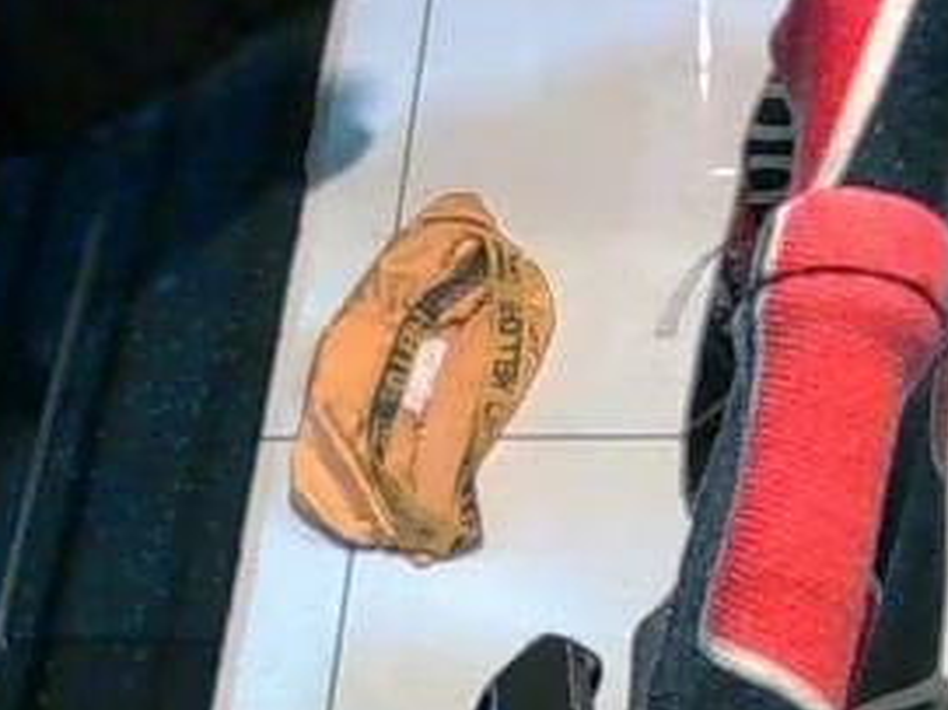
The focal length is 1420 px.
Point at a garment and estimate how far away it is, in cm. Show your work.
Location: (428, 355)
Edges: (322, 338), (516, 406)
Apparent size = sqrt((516 - 322)^2 + (406 - 338)^2) = 206 px
Real size: about 16.2 cm
Distance = focal length * real size / apparent size = 1420 * 16.2 / 206 = 111.7 cm
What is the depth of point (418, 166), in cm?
122.2
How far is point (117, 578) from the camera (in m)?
1.04
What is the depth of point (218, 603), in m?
1.03
